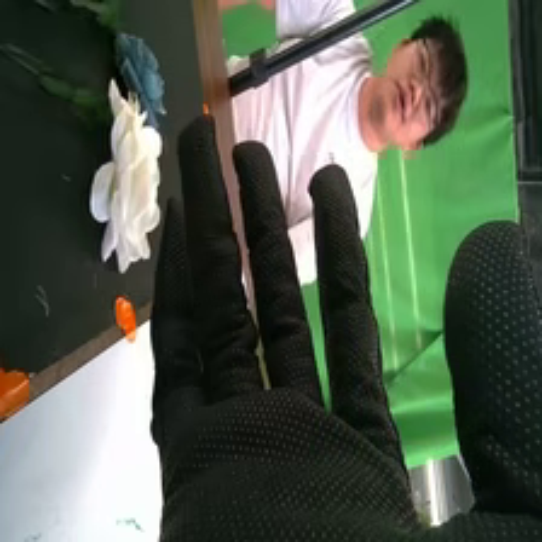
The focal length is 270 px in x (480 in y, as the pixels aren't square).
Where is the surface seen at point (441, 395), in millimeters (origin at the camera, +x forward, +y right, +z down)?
(1457, 902, 383)

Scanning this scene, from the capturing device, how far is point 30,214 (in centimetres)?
14.6

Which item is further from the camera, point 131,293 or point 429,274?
point 429,274

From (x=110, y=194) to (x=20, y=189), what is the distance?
4.5 centimetres

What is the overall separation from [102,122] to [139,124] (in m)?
0.036

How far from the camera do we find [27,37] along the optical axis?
154 millimetres

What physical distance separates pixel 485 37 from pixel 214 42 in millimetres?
1471

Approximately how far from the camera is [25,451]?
0.435 ft

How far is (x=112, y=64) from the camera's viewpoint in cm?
21.5

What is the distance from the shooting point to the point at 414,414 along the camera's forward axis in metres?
1.465

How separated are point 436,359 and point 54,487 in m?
1.647

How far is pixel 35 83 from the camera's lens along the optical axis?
0.510 feet

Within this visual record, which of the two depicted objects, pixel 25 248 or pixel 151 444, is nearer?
pixel 25 248

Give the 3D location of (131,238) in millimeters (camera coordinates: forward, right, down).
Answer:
(189, -98, -12)

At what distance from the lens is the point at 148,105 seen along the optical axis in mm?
223

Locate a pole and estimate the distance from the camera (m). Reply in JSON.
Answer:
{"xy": [318, 49], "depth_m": 0.494}

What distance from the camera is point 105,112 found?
199 mm

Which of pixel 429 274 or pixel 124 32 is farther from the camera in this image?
pixel 429 274
